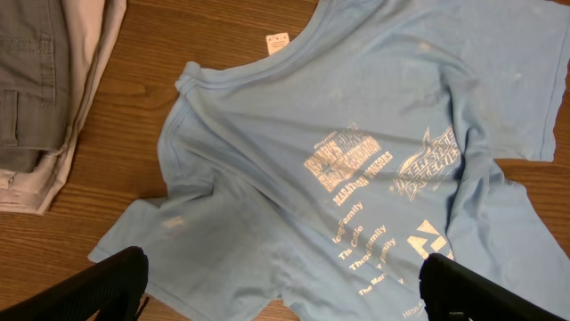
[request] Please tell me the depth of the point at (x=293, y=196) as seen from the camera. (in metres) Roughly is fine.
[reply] I'd estimate 0.34 m.
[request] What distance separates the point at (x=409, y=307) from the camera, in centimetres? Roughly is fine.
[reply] Estimated at 36 cm.
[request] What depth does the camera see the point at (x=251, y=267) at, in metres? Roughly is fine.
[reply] That's 0.34 m.
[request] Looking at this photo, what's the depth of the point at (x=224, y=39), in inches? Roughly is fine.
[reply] Around 13 in.
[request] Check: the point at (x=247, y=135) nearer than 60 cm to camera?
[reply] yes
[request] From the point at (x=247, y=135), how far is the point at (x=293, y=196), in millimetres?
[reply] Roughly 88 mm.
